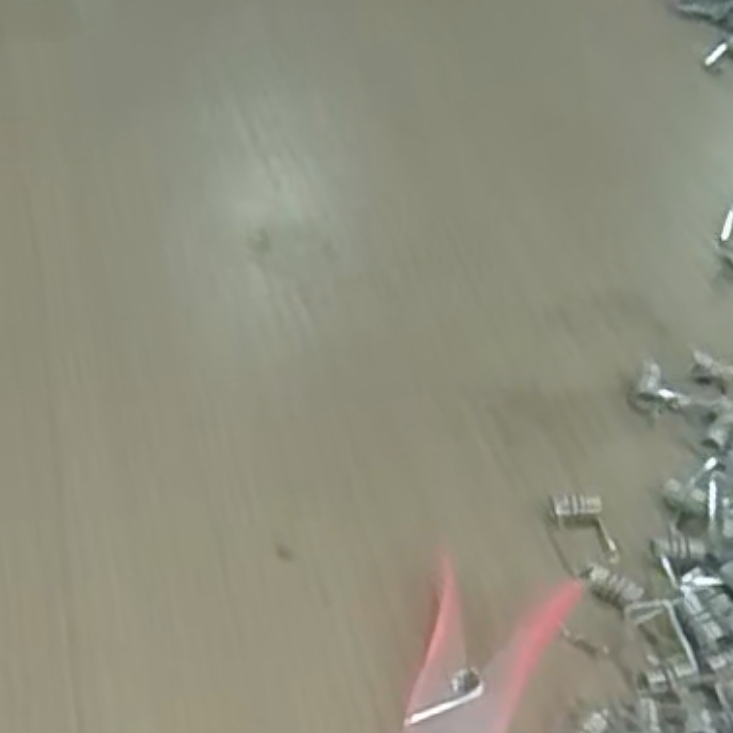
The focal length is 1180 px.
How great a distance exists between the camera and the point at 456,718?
10.20 inches

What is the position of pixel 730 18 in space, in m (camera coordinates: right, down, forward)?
(0.148, -0.141, 0.506)

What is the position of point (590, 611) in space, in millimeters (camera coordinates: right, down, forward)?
(55, 61, 293)

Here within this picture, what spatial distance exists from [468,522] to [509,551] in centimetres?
1.4

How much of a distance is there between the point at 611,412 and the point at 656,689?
0.093 m

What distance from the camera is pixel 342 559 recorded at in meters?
0.303

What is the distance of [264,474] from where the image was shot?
327 millimetres

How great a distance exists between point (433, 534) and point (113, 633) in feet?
0.281

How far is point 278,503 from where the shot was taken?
316mm

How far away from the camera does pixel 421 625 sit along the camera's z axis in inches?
11.03

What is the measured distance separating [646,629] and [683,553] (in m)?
0.026

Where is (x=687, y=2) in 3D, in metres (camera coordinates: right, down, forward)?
(0.131, -0.149, 0.510)

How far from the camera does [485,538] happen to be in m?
0.306

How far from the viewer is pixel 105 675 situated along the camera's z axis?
0.888 feet

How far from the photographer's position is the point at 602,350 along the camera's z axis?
0.365m

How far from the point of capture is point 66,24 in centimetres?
52.4
